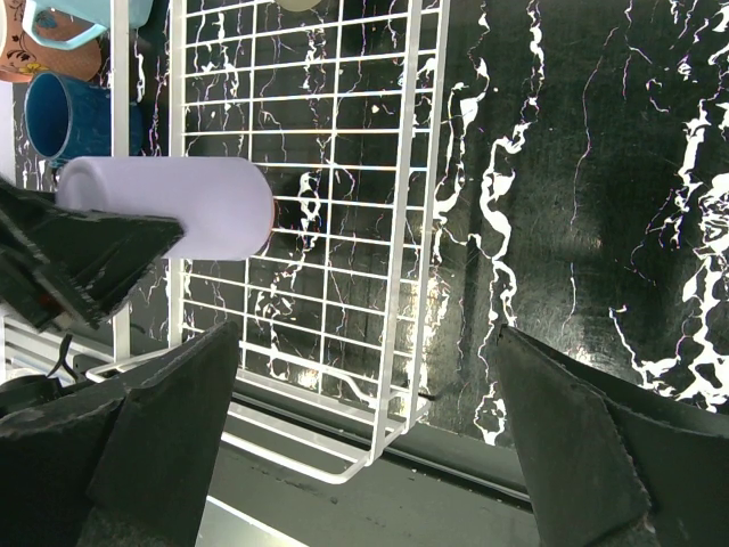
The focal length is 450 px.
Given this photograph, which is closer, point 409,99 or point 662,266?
point 409,99

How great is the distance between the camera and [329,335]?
37.7 cm

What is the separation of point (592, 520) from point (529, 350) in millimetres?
43

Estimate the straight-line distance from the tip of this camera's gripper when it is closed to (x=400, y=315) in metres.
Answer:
0.225

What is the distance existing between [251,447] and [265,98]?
0.312 m

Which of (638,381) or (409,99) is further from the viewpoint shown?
(638,381)

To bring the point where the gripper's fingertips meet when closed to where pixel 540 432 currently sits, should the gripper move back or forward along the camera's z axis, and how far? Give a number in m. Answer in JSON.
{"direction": "back", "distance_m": 0.040}

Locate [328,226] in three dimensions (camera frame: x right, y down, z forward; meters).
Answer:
(-0.036, -0.047, 0.402)

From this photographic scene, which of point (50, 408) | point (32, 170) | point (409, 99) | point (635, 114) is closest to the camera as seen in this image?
point (50, 408)

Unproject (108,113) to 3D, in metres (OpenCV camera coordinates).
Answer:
(-0.277, -0.176, 0.470)

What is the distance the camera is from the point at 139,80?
506mm

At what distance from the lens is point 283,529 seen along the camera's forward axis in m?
0.458

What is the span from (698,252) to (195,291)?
17.88 inches

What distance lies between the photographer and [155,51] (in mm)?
490

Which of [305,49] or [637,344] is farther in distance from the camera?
[305,49]

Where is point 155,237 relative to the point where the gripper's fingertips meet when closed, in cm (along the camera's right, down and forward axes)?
(-13.1, -4.5, 12.7)

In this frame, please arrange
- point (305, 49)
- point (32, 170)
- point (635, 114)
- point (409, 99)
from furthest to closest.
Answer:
point (32, 170) → point (305, 49) → point (635, 114) → point (409, 99)

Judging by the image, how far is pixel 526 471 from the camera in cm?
11.9

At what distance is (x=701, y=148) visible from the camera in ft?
0.883

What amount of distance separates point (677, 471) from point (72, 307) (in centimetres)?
26.1

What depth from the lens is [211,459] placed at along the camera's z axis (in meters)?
0.125

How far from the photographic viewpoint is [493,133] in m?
0.327

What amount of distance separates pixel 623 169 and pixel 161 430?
30.6 cm

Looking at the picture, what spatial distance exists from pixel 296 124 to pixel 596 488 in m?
0.388

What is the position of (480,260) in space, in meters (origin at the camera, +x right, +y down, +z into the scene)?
(0.085, -0.014, 0.340)

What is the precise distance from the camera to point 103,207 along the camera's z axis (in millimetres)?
266

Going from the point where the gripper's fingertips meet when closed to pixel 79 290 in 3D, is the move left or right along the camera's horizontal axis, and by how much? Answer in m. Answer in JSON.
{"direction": "left", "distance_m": 0.151}
